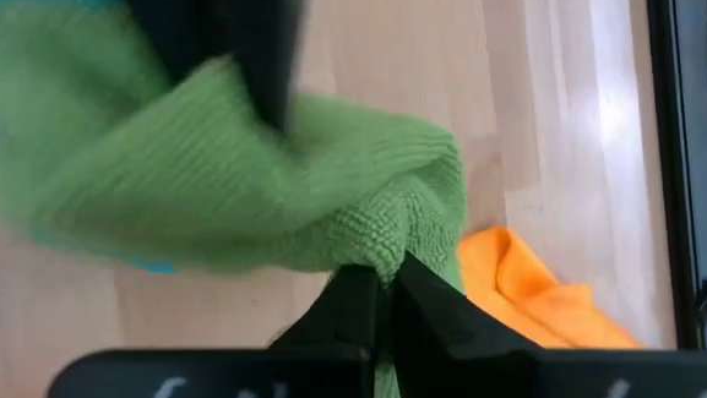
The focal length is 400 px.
> the spot at (238, 53) or the spot at (408, 165) nearer to camera
the spot at (238, 53)
> Depth reading at the spot at (525, 225)? Answer in centimetres.
33.3cm
> I'd like to know the distance between the spot at (374, 277) and the spot at (408, 165). Answer in centimetres.
3.0cm
> Relative to the spot at (374, 277), how far back does the spot at (596, 211) sit? Answer in centimetres.
29.4cm
